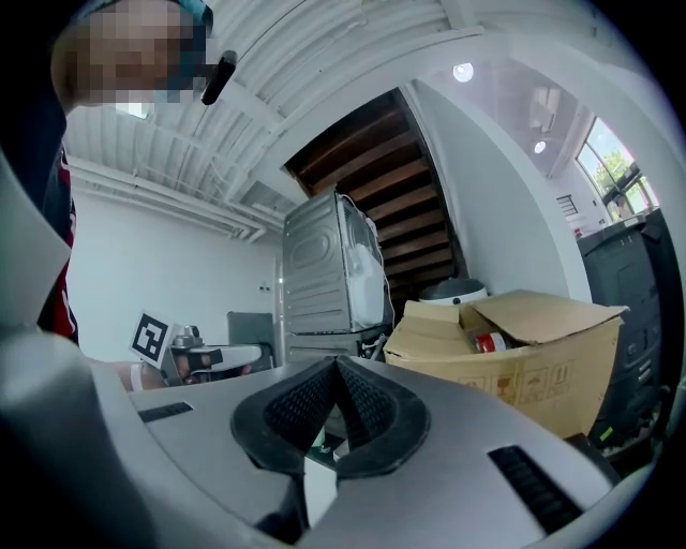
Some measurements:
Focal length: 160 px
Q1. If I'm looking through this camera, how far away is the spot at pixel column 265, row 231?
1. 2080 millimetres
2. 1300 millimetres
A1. 1. 2080 millimetres

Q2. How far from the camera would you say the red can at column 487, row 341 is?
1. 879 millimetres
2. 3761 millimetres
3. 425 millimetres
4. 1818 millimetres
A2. 3. 425 millimetres

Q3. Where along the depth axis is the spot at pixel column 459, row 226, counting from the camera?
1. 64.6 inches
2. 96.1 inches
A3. 1. 64.6 inches

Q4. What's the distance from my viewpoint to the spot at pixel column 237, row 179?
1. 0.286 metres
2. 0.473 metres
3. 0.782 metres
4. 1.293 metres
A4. 4. 1.293 metres

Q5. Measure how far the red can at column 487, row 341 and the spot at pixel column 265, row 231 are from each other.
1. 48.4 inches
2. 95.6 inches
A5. 2. 95.6 inches

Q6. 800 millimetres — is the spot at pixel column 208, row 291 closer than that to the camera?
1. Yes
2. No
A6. 2. No

